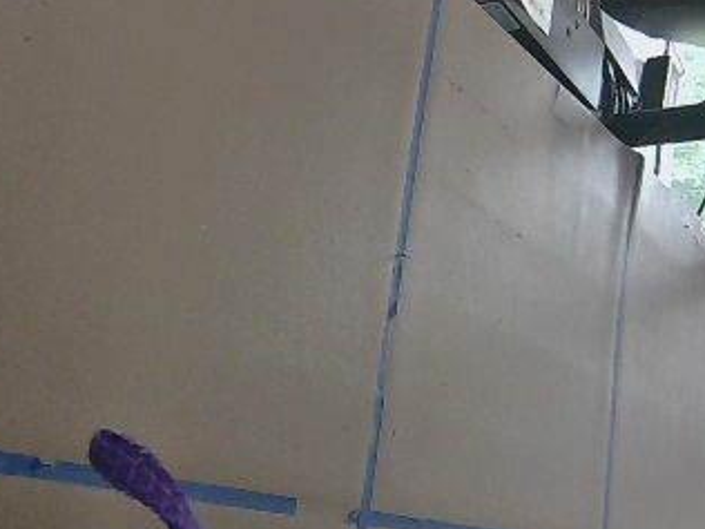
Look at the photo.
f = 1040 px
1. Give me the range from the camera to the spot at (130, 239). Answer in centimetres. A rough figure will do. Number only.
52
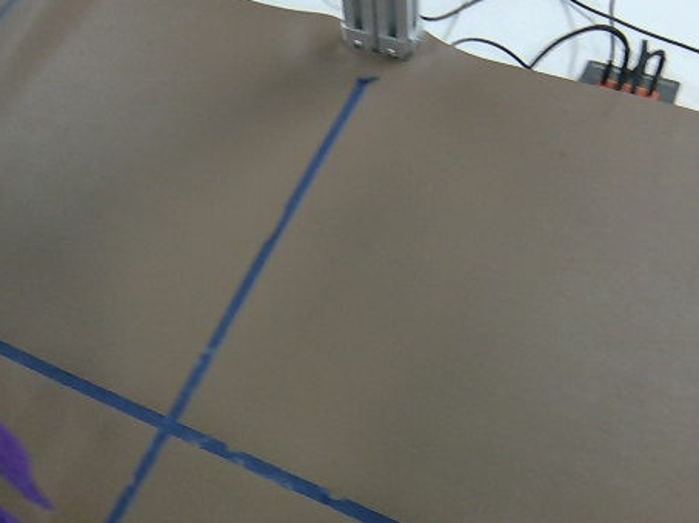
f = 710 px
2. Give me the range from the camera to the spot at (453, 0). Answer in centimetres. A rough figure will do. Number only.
83
